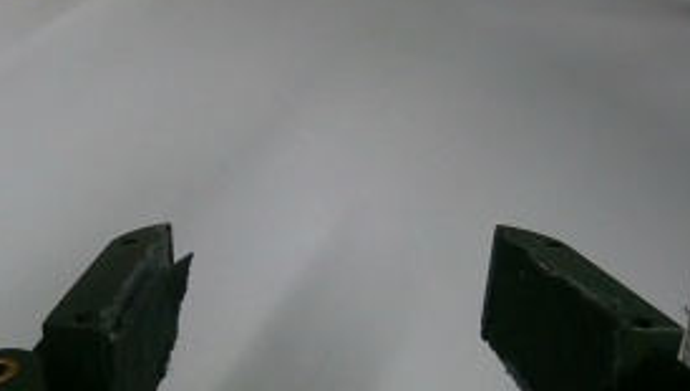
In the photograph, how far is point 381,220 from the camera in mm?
215

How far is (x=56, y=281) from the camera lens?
17.1 centimetres

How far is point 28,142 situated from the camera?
0.197 m

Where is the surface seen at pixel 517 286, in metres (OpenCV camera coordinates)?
(0.028, 0.015, 0.093)

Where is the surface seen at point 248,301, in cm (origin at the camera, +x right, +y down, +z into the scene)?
(-3.3, 3.6, 18.3)

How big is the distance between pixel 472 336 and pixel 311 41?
152 mm

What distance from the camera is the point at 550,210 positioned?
9.40 inches

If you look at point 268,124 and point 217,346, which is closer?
point 217,346

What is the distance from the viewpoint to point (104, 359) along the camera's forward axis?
0.065 meters

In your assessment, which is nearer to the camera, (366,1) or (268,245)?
(268,245)

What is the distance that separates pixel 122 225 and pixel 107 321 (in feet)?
0.427

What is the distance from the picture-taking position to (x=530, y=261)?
90 mm

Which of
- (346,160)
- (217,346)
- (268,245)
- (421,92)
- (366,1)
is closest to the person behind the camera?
(217,346)

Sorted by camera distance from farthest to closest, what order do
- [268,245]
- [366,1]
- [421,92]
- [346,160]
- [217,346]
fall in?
[366,1] > [421,92] > [346,160] > [268,245] > [217,346]

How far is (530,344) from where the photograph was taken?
8.9cm

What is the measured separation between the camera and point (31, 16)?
232mm

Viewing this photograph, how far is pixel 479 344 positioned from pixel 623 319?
0.130 m

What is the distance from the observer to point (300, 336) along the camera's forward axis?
181mm

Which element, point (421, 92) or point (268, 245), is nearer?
point (268, 245)

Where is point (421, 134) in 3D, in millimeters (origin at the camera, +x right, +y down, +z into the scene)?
(33, -26, 246)

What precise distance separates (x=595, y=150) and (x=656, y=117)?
4.8cm

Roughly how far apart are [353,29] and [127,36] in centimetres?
10.7

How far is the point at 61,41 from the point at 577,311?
230mm
